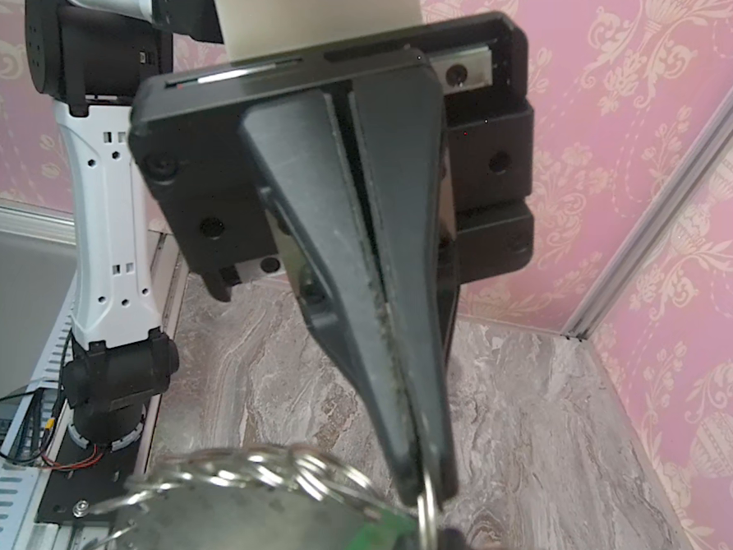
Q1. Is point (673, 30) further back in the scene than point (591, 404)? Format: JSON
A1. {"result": false}

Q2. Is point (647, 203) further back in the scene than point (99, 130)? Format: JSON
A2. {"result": true}

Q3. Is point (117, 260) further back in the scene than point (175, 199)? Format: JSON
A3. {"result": true}

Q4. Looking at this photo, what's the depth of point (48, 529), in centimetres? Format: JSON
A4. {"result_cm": 54.7}

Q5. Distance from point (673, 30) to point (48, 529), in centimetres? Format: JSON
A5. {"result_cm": 91.3}

